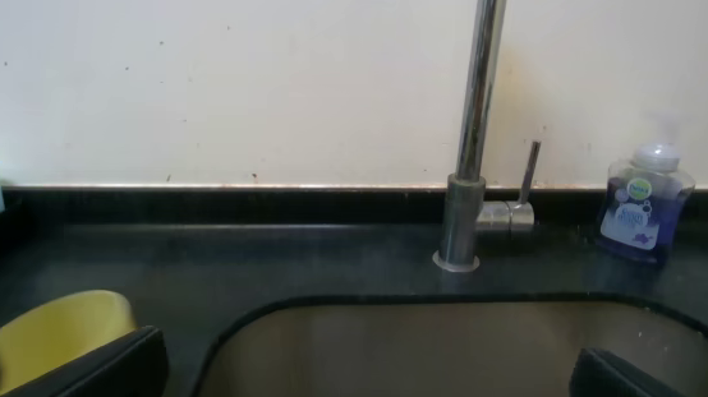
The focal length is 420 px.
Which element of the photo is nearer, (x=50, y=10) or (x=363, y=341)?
(x=363, y=341)

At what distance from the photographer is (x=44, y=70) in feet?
1.459

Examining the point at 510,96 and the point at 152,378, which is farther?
the point at 510,96

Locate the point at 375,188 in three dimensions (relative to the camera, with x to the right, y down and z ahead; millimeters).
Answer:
(25, -12, 492)

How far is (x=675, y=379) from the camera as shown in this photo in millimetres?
353

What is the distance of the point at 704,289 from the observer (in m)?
0.391

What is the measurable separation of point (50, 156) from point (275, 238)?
0.876 ft

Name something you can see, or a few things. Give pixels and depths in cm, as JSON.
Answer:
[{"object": "side lever", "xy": [531, 171], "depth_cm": 42.0}, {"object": "blue soap bottle", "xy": [649, 209], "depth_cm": 42.2}, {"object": "chrome faucet", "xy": [476, 133], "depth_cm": 37.6}, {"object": "plain white wall", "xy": [217, 82], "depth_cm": 45.0}]

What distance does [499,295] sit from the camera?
38.4cm

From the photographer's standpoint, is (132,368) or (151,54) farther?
(151,54)

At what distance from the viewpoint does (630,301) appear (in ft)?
1.253

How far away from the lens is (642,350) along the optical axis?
1.225ft

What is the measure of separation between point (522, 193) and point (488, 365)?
177 millimetres

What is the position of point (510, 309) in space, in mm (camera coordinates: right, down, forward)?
(147, 104, 384)

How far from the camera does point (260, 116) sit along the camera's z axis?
0.465 metres

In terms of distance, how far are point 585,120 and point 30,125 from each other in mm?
618

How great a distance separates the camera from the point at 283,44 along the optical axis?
0.437 meters

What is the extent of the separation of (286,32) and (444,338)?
0.340 metres
